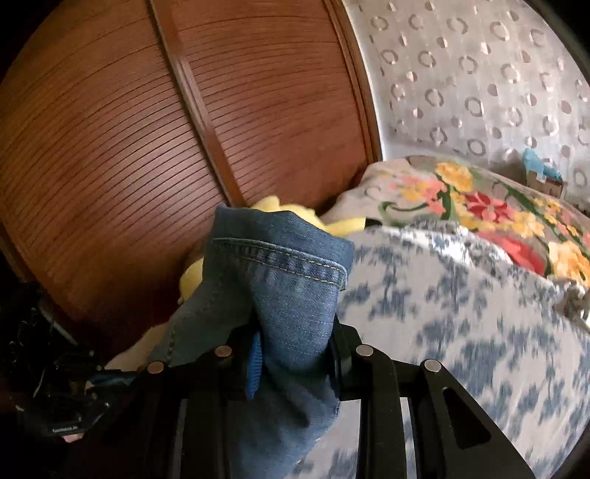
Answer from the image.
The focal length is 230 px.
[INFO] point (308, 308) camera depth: 4 inches
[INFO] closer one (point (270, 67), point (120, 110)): point (120, 110)
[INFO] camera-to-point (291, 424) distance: 4 inches
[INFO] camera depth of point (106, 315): 21 inches
